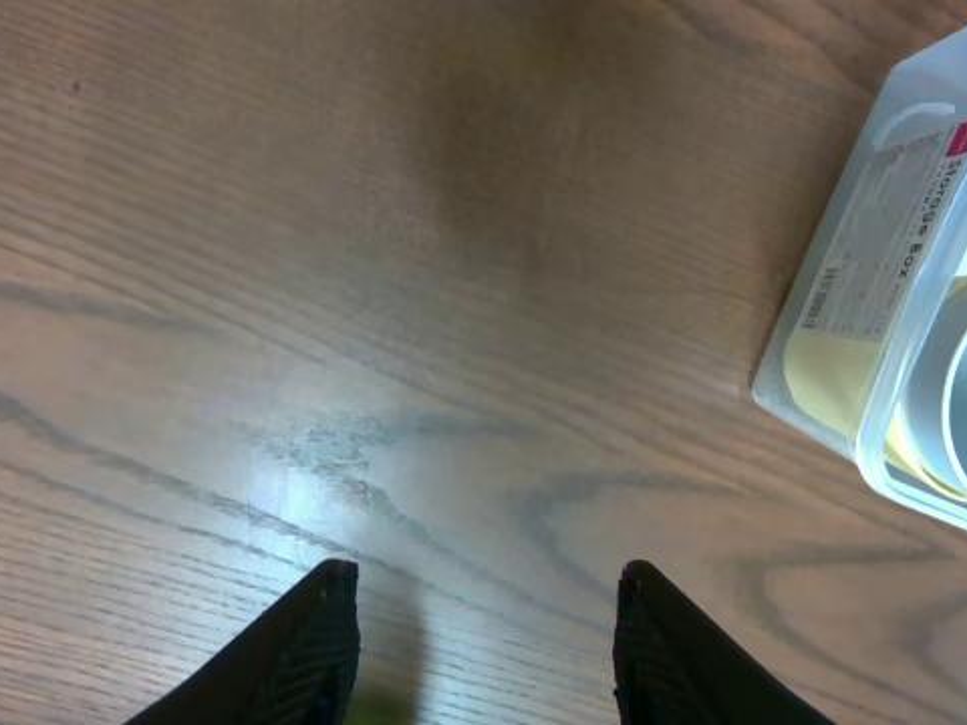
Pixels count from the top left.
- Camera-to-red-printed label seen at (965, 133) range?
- 204 millimetres
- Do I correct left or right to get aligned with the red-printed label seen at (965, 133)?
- right
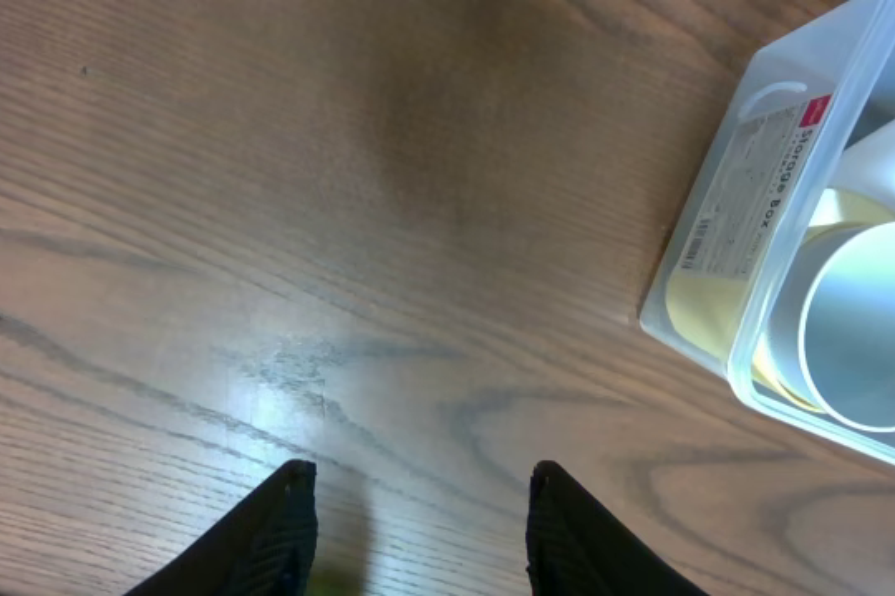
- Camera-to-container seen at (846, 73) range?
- 195 millimetres
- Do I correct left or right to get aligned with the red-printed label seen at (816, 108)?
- right
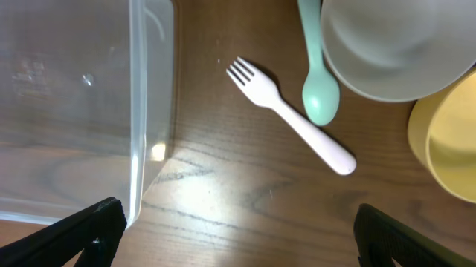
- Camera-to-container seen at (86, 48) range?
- 234 millimetres
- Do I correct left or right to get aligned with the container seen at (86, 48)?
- left
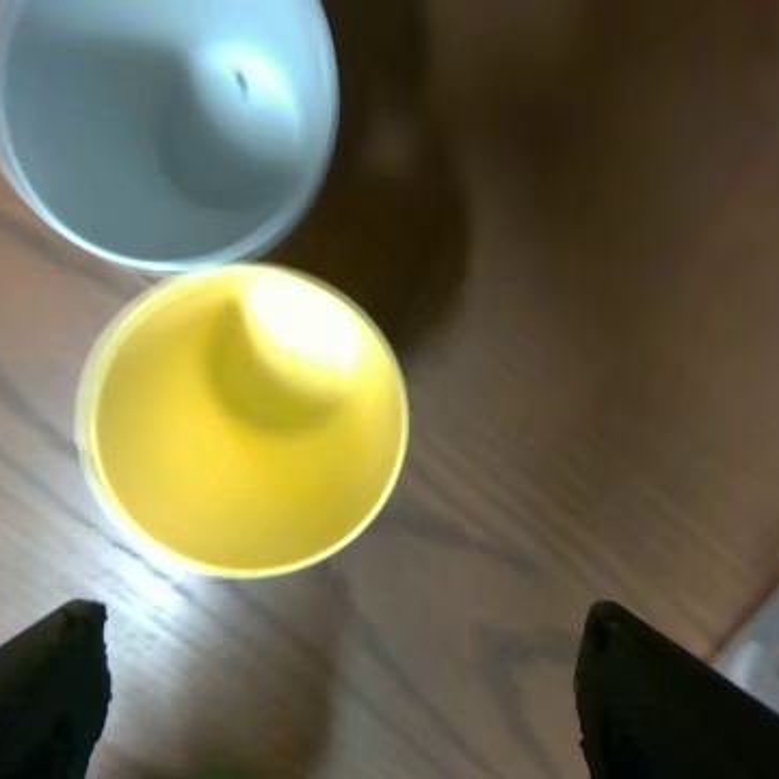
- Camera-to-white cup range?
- 224 millimetres
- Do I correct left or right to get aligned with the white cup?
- left
